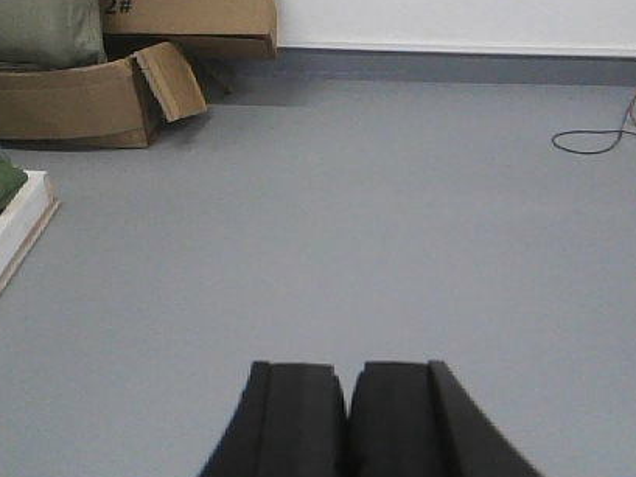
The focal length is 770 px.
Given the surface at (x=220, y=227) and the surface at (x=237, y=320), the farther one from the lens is the surface at (x=220, y=227).
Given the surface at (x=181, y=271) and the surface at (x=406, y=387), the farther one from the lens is the surface at (x=181, y=271).
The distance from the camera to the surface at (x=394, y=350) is 1.45 m.
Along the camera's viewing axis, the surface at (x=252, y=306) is 1.58 m out.
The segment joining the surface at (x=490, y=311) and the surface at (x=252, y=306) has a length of 0.48 m.
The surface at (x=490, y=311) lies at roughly 1.56 m from the camera.
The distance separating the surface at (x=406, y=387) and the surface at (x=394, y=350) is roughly 1.34 m.
